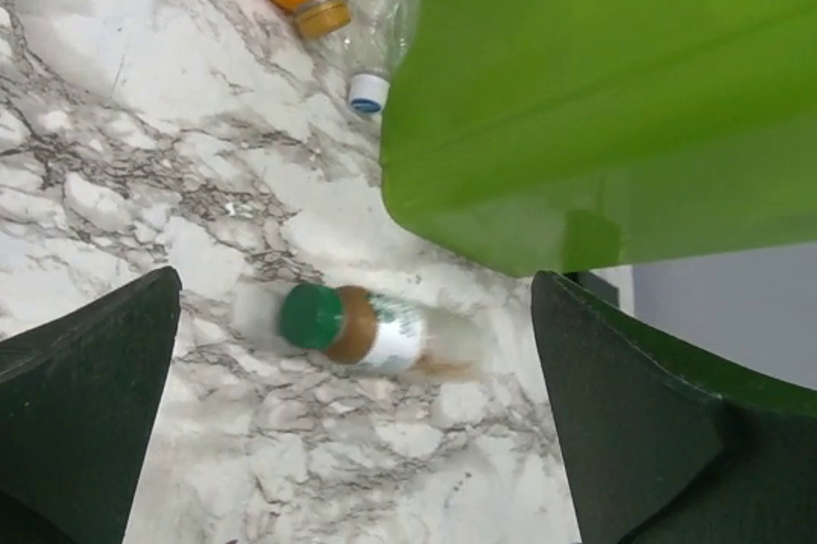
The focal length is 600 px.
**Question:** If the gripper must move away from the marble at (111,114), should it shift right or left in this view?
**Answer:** right

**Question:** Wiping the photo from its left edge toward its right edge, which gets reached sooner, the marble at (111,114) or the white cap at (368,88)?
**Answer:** the marble

